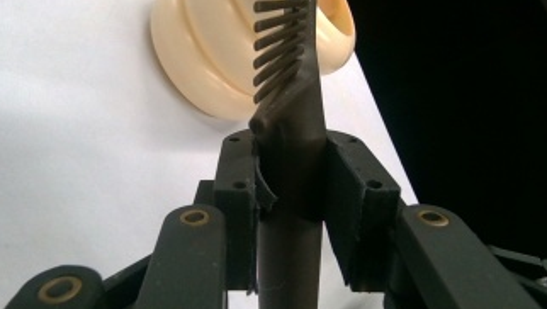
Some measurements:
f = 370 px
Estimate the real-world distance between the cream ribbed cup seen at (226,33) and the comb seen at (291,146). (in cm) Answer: approx 12.3 centimetres
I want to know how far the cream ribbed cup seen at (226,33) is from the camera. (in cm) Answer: Its depth is about 19.8 centimetres.
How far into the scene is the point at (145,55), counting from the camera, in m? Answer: It's 0.222 metres away.
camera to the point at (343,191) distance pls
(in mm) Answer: Somewhere near 89 millimetres.
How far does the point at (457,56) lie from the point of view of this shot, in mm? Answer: Roughly 1146 millimetres from the viewpoint.
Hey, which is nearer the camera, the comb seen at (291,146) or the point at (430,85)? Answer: That would be the comb seen at (291,146).
